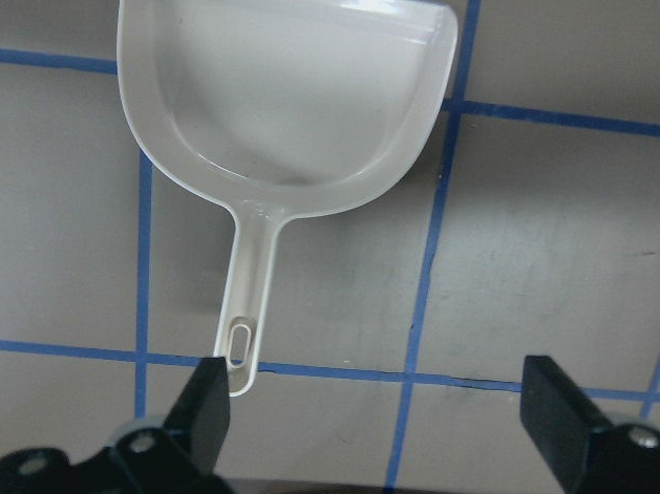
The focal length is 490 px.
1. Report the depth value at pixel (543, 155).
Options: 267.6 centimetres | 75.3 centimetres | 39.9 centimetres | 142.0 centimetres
39.9 centimetres
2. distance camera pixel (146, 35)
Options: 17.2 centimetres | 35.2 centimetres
35.2 centimetres
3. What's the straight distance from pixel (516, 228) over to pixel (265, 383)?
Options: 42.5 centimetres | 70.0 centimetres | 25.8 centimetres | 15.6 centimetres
25.8 centimetres
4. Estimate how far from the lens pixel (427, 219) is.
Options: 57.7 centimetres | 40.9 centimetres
40.9 centimetres
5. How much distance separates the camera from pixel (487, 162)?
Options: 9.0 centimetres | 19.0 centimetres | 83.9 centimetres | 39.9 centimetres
39.9 centimetres
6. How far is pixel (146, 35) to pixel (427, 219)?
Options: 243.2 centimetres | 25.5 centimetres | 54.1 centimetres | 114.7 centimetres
25.5 centimetres
